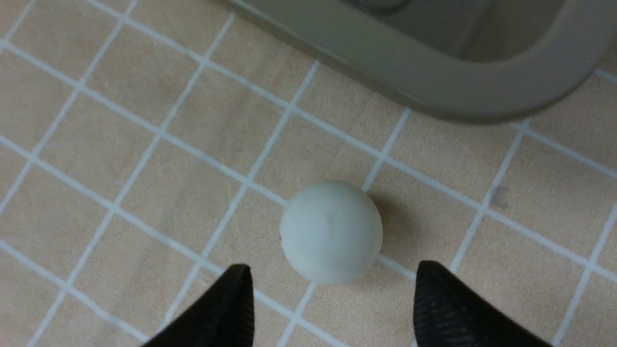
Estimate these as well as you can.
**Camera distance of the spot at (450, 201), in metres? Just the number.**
0.189

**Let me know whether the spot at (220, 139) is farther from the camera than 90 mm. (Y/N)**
Y

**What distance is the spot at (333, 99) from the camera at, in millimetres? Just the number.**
201

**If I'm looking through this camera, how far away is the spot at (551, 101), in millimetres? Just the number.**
103

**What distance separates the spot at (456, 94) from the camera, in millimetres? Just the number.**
104

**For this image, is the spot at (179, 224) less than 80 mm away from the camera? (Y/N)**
N

